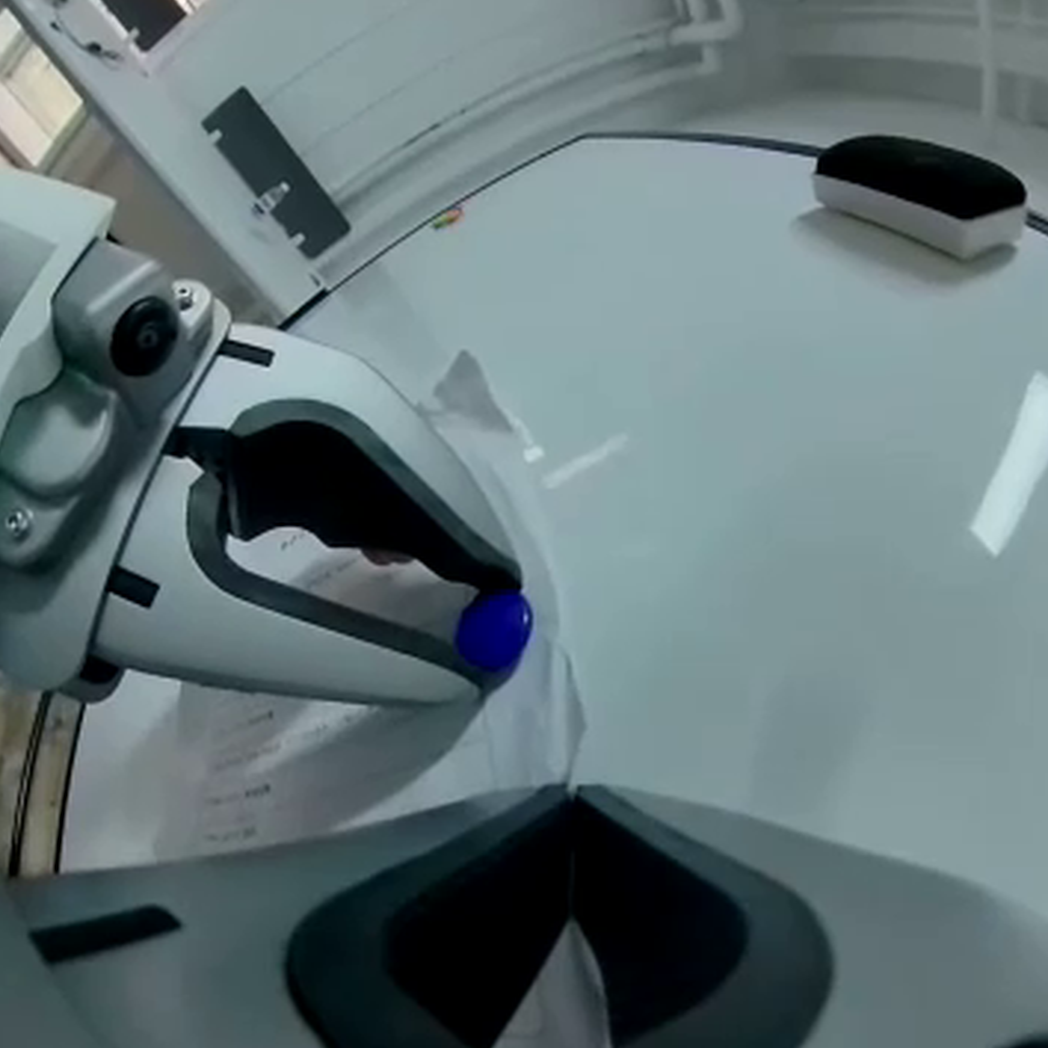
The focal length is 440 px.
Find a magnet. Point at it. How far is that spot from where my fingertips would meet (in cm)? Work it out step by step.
Where the fingertips would meet: pixel (538, 785), depth ≈ 10.7 cm
Magnet: pixel (492, 626), depth ≈ 13.4 cm
Ahead = object depth - fingertip depth = 13.4 - 10.7 = 2.7 cm
Right of the fingertips ≈ -1.5 cm
Down from the fingertips ≈ -3.7 cm
Distance = sqrt(ahead^2 + right^2 + down^2) = sqrt(2.7^2 + (-1.5)^2 + (-3.7)^2) = 4.8 cm
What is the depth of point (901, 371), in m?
0.129
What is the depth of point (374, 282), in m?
0.549
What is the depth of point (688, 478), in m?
0.147
